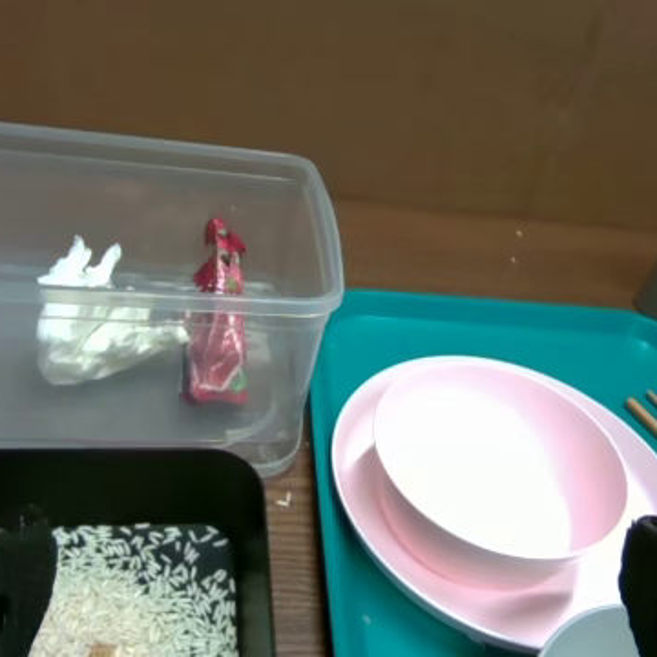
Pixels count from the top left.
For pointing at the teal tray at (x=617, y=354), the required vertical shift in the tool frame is down.
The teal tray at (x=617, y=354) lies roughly 41.2 cm from the fingertips.
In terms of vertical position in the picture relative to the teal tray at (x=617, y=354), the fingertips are further down.
